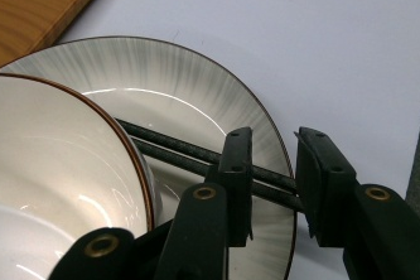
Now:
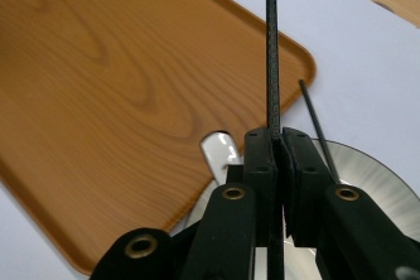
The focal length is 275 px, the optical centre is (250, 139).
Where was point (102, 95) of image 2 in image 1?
out of view
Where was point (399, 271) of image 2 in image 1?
on the gripper
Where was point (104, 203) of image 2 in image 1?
out of view
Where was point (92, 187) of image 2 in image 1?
out of view
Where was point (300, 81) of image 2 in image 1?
out of view
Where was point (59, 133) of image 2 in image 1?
out of view
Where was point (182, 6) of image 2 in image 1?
out of view
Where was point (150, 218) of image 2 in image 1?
out of view
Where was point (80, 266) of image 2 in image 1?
out of view
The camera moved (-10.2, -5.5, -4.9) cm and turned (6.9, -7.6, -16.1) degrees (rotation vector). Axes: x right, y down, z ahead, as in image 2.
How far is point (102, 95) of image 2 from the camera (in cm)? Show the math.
Same point in image 1: out of view, so can't triangulate
Depth ≈ 25.0 cm
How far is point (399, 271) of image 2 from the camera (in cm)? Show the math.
Same point in image 1: it moves with the camera, so can't triangulate
Depth ≈ 4.8 cm
